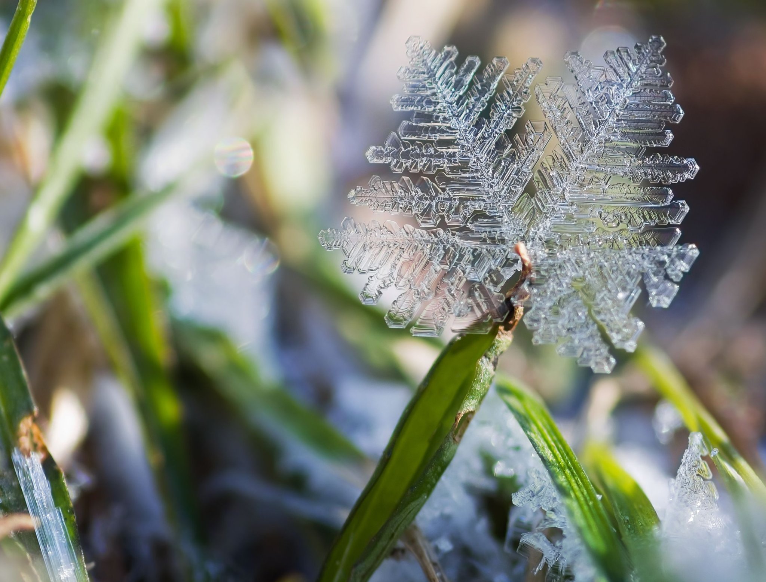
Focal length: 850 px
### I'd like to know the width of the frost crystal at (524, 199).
I'd put it at 1.2 cm.

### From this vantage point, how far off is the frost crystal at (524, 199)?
Looks like 2.7 cm.

